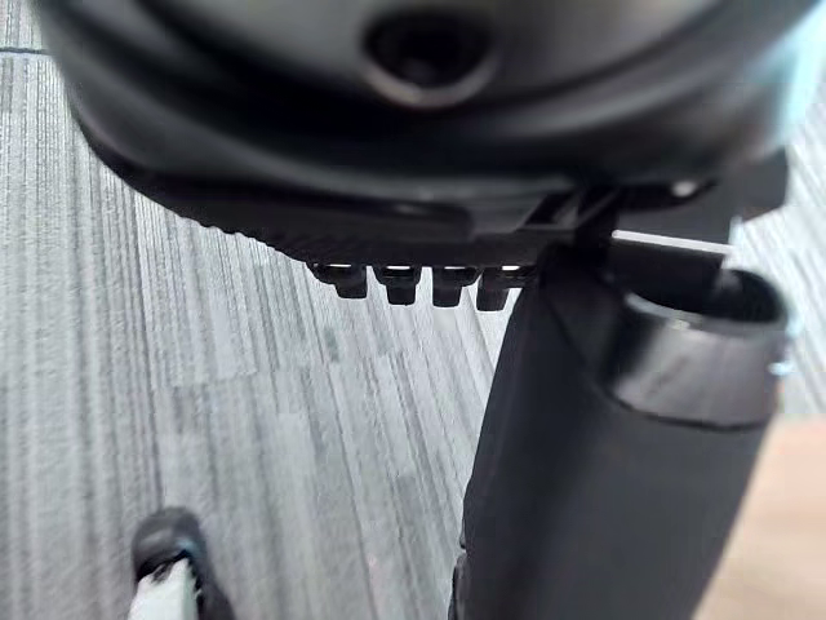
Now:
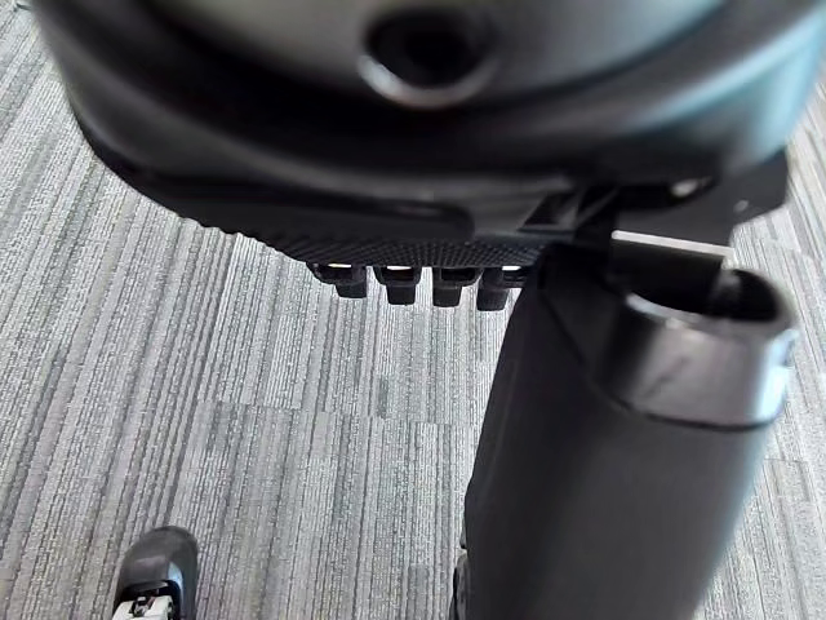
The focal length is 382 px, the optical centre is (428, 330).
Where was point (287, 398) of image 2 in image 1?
[241, 368]
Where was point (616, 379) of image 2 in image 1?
on the gripper
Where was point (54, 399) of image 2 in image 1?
[9, 427]
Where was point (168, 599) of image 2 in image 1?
[185, 561]
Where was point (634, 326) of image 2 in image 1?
on the gripper
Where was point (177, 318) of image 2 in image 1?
[104, 320]
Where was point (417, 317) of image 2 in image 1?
hidden
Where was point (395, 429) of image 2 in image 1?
[352, 368]
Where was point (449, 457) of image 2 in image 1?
[408, 379]
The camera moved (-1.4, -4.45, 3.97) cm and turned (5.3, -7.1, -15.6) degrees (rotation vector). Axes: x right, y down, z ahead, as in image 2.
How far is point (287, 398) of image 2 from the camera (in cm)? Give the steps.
In image 1: (241, 368)
Lens distortion: small
Corrected for the turn = (241, 368) rotated by (-5.3, 7.1, 15.6) degrees = (287, 357)
Shift in y = 357 - 398 = -41 px
Pixels from centre = 357 - 330 = 27 px
Depth = (focal length × move down - pixels from centre × move ahead) / shift = (382 × (-4.45) - 27 × 3.97) / (-41) = (-1699.9 - 107.19) / (-41) = -1807.09 / (-41) = 44.1 cm
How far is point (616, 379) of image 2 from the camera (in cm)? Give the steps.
In image 1: it moves with the camera, so can't triangulate
Depth ≈ 4.8 cm
